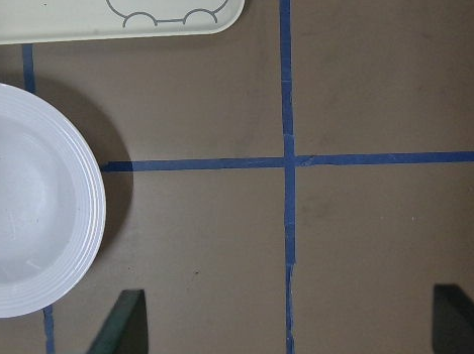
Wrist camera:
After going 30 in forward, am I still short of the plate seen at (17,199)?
No
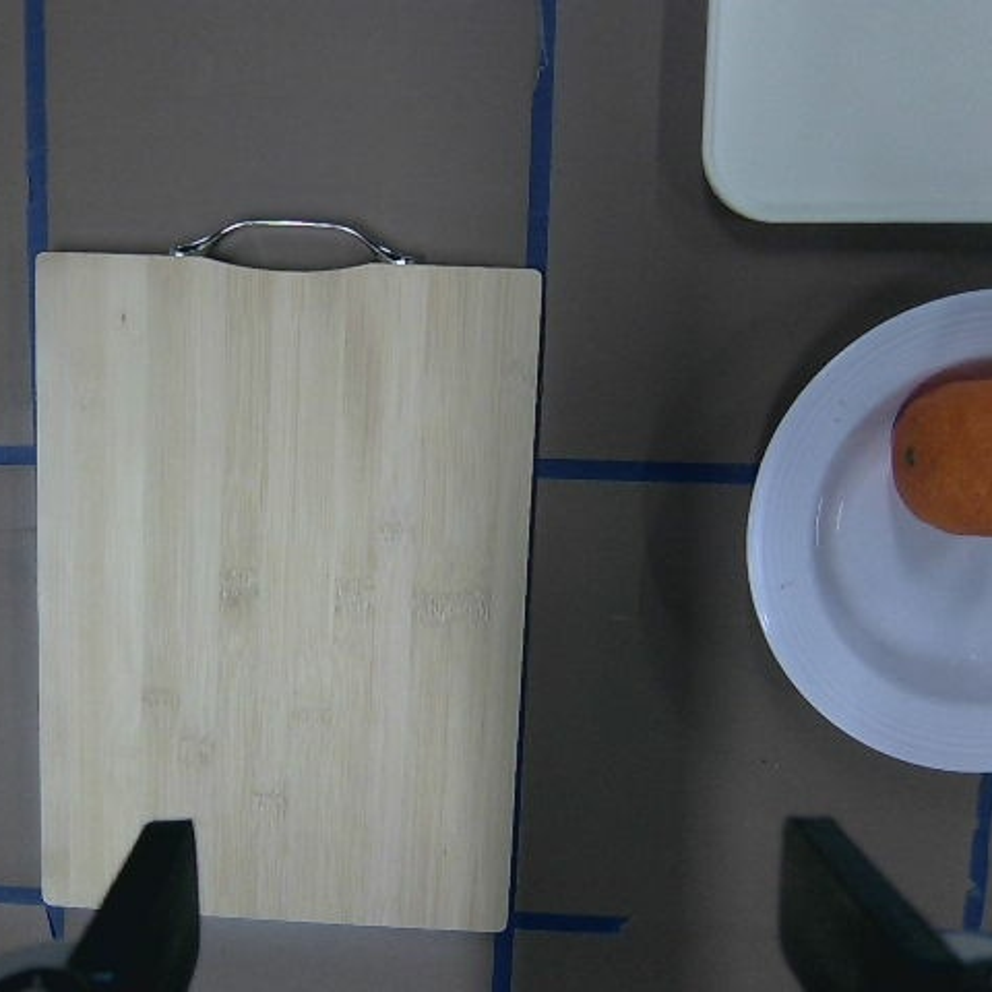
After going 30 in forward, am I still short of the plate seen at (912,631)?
No
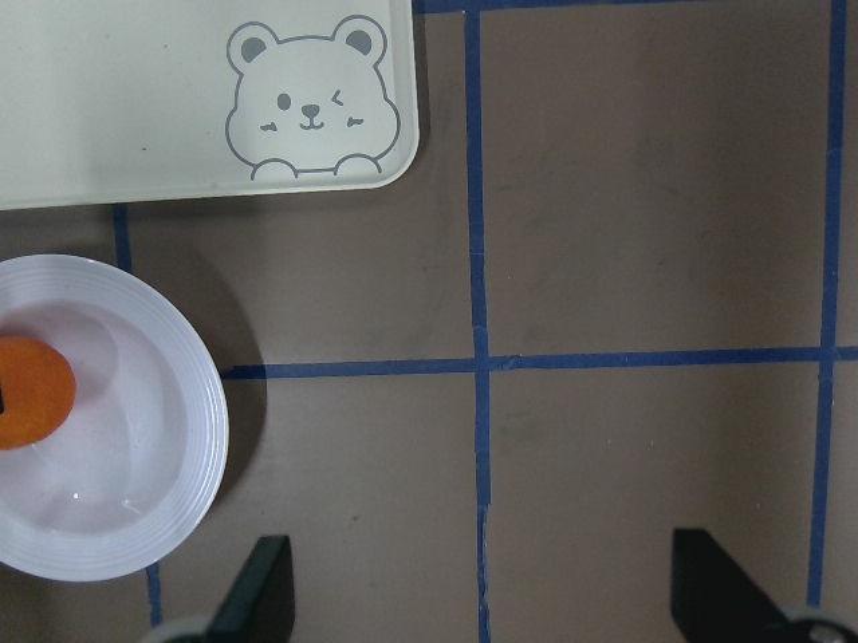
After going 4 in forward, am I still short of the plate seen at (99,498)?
Yes
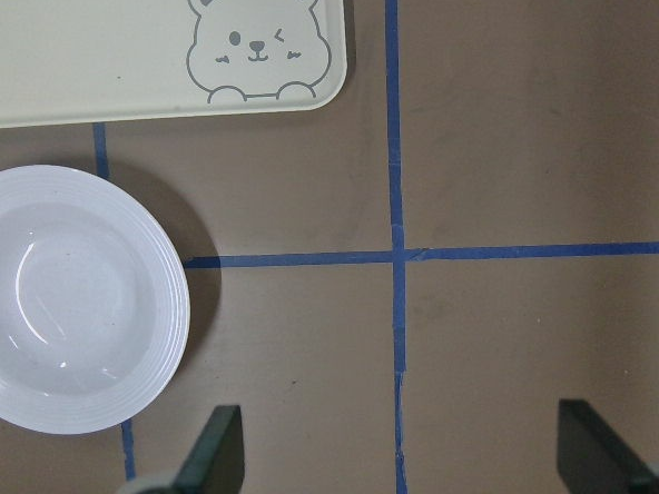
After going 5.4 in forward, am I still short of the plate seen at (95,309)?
Yes
